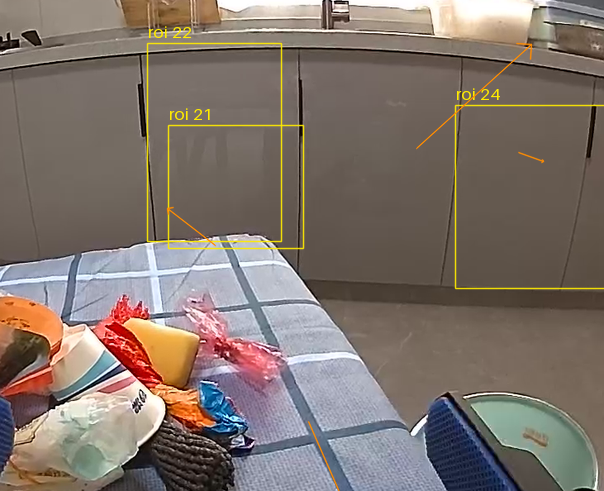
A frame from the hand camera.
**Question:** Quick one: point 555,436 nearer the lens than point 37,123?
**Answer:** yep

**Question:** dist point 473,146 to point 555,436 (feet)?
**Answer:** about 3.1 ft

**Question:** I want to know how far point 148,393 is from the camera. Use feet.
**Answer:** about 1.2 ft

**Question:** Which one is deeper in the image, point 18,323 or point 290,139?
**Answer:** point 290,139

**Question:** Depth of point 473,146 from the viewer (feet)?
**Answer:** about 4.3 ft

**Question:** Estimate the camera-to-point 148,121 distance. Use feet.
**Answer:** about 4.4 ft

